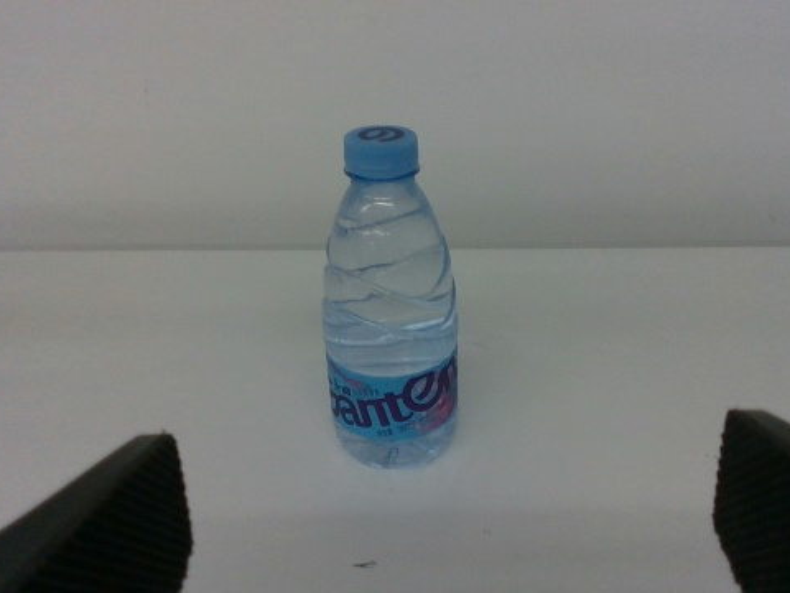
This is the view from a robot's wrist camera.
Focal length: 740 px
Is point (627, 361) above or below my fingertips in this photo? Above.
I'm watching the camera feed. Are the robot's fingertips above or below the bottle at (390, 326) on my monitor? Below.
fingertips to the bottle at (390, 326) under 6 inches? No.
